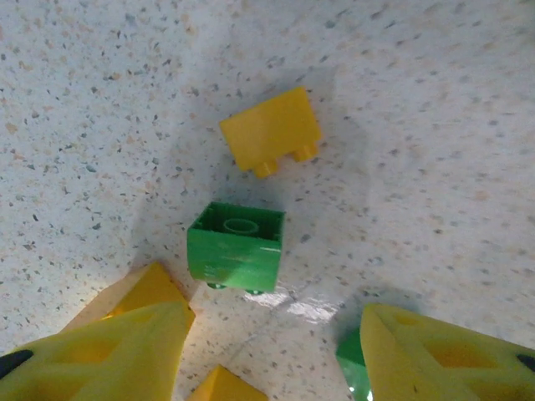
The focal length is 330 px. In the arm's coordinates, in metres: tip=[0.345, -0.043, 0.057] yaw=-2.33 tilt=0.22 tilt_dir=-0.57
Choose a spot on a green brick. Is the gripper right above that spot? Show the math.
Green brick: pixel (236, 245)
Where the gripper would land: (274, 283)
Offset right in the picture: about -0.013 m
Offset up in the picture: about 0.015 m
Picture right, in the arm's axes = (cos(yaw), sin(yaw)) = (cos(-2.33), sin(-2.33)) = (-0.688, -0.725)
Picture up, in the arm's axes = (-sin(yaw), cos(yaw)) = (0.725, -0.688)
Move = offset right * picture right + offset up * picture up = -0.013 * (-0.688, -0.725) + 0.015 * (0.725, -0.688) = (0.020, -0.001) m
Goal = tip + move = (0.345, -0.043) + (0.020, -0.001) = (0.365, -0.044) m
Distance to move = sqrt(0.020^2 + (-0.001)^2) = 0.02002 m
Lined up (within 0.02 m)? 0.02002 >= 0.02, so no
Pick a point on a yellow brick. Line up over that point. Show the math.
Yellow brick: pixel (272, 131)
Where the gripper would land: (274, 283)
Offset right in the picture: about -0.001 m
Offset up in the picture: about 0.051 m
Picture right, in the arm's axes = (cos(yaw), sin(yaw)) = (cos(-2.33), sin(-2.33)) = (-0.688, -0.725)
Picture up, in the arm's axes = (-sin(yaw), cos(yaw)) = (0.725, -0.688)
Move = offset right * picture right + offset up * picture up = -0.001 * (-0.688, -0.725) + 0.051 * (0.725, -0.688) = (0.038, -0.034) m
Goal = tip + move = (0.345, -0.043) + (0.038, -0.034) = (0.383, -0.077) m
Distance to move = sqrt(0.038^2 + (-0.034)^2) = 0.051 m
Lined up to begin with (within 0.02 m)? 0.051 >= 0.02, so no
